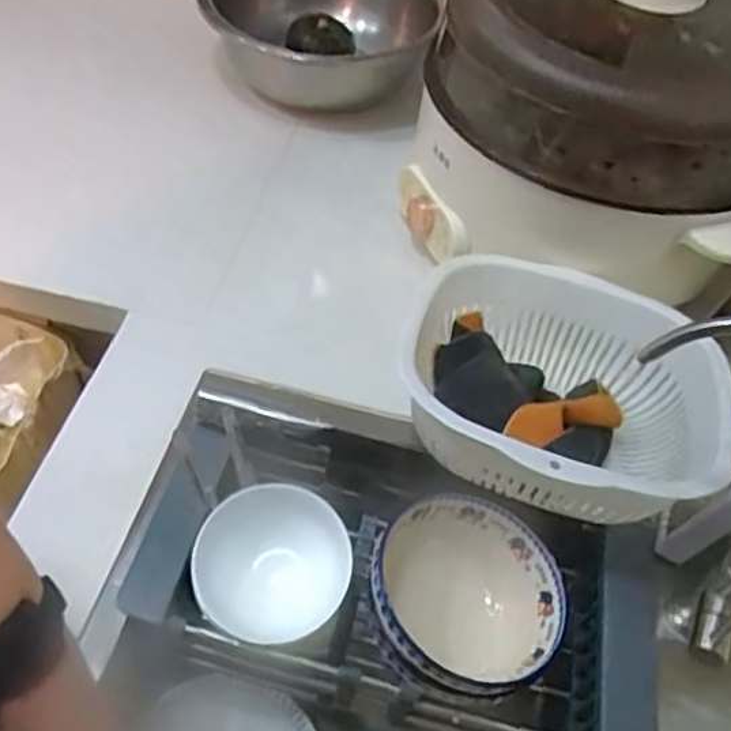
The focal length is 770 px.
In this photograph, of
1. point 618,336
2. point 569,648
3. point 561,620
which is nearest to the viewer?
point 561,620

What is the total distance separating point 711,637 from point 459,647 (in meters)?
0.176

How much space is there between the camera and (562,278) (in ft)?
2.238

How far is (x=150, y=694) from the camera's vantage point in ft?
2.070

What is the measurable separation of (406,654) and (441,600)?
10.3cm

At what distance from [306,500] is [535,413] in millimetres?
185

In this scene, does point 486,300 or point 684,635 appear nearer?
point 684,635

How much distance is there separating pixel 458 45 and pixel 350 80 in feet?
0.844

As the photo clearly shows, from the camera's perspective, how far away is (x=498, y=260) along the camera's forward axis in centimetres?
68.7

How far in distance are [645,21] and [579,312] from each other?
0.237m

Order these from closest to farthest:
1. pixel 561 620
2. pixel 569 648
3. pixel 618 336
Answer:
pixel 561 620
pixel 569 648
pixel 618 336

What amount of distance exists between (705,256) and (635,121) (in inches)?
5.01

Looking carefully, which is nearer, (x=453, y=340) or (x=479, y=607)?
(x=479, y=607)

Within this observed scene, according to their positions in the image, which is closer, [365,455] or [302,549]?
[302,549]

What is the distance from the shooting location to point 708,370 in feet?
2.112

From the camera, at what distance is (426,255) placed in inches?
30.82

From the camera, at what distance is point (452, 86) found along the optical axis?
70.6 cm

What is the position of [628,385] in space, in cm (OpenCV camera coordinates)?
(22.8, 1.9, 69.1)

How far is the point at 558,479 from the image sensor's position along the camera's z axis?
499 mm

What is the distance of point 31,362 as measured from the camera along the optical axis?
0.760m

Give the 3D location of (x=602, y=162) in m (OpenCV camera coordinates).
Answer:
(0.197, -0.169, 0.672)

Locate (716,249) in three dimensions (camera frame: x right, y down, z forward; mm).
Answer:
(284, -93, 655)

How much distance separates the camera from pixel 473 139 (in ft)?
2.178
